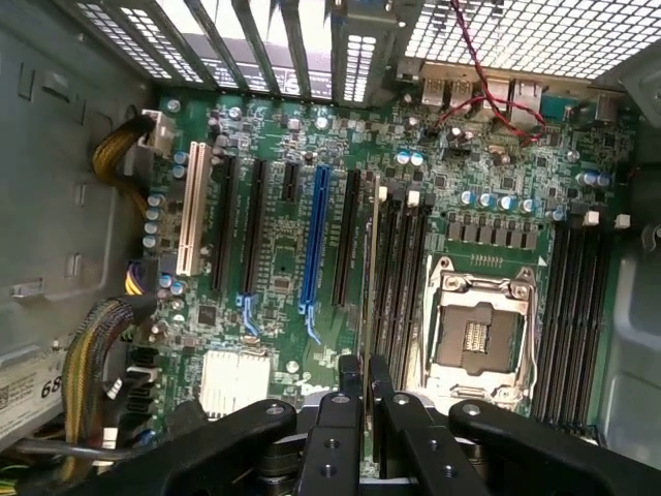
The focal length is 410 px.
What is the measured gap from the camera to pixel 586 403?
0.270m

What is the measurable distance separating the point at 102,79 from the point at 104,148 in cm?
4.6

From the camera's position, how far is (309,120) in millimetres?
270

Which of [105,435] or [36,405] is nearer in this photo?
[36,405]

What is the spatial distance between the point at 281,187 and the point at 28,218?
140mm

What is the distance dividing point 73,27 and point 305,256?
172 mm

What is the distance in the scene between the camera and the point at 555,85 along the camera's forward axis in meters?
0.241

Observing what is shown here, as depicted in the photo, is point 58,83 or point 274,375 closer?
point 58,83

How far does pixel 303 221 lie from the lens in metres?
0.272

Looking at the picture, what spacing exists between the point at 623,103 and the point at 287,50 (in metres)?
0.216

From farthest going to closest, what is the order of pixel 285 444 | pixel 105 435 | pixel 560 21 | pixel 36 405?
pixel 105 435
pixel 36 405
pixel 560 21
pixel 285 444

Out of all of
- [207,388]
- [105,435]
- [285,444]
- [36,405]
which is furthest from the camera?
[207,388]

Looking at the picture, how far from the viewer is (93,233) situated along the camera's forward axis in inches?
8.96

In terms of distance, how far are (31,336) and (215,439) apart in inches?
6.01

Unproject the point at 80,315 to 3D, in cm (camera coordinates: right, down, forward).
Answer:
(-13.9, 3.5, 22.5)

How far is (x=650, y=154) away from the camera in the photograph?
257mm

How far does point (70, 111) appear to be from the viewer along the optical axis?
0.645ft

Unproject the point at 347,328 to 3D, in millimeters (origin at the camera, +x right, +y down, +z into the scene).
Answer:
(12, 51, 273)

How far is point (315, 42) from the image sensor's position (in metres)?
0.189

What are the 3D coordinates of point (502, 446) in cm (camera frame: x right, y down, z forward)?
(4.0, 4.5, 9.3)

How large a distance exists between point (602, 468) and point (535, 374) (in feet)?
0.689

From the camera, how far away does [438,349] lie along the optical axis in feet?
0.888
